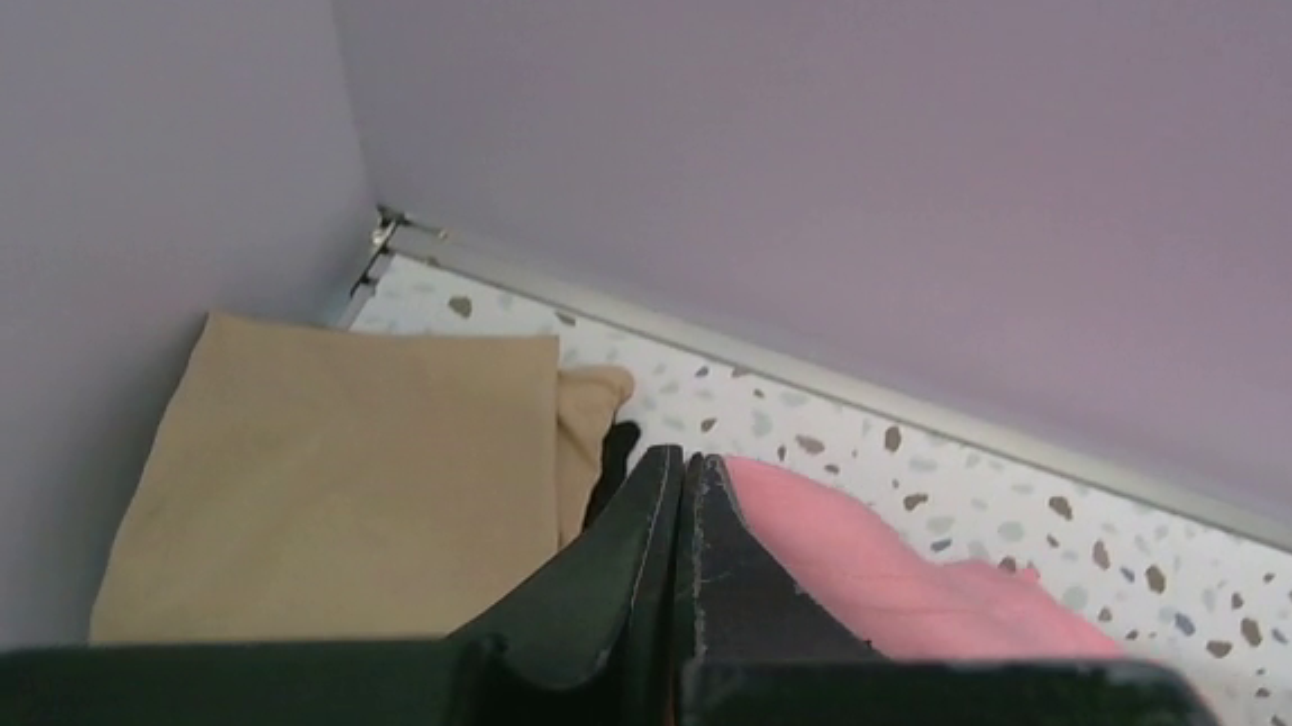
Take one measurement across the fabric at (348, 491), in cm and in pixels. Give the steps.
Physical span ≈ 22.6 cm
Opposite edges: (141, 477), (581, 507)
Apparent span = √((581 - 141)² + (507 - 477)²) = 441 px
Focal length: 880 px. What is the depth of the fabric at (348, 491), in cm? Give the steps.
Distance = focal length · physical span / apparent span = 880 · 22.6 / 441 = 45.1 cm
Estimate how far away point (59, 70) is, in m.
0.344
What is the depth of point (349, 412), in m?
0.494
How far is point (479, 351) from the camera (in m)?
0.541
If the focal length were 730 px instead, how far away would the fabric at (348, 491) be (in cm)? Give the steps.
Distance = focal length · physical span / apparent span = 730 · 22.6 / 441 = 37.4 cm
